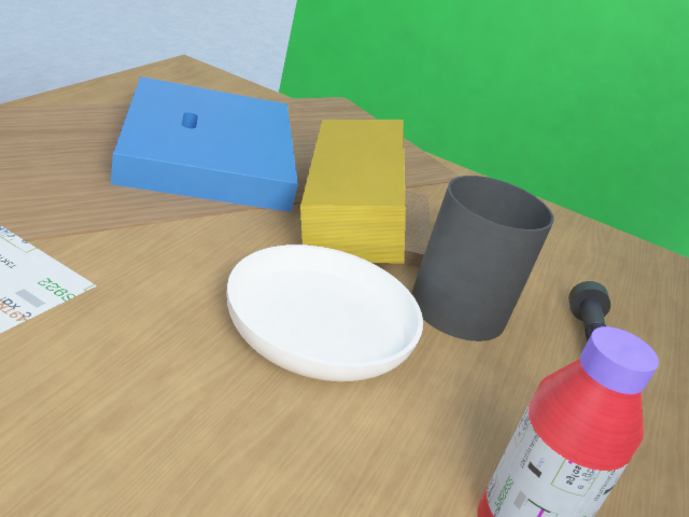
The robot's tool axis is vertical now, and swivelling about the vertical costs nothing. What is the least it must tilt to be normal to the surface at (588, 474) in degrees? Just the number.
90
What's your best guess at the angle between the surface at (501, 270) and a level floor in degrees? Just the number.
90
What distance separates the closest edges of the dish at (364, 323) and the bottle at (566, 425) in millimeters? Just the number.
90
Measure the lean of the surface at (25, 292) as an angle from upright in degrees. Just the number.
90
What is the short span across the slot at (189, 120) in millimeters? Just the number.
13
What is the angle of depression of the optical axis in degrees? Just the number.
31
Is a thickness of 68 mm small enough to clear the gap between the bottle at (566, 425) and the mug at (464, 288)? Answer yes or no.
yes
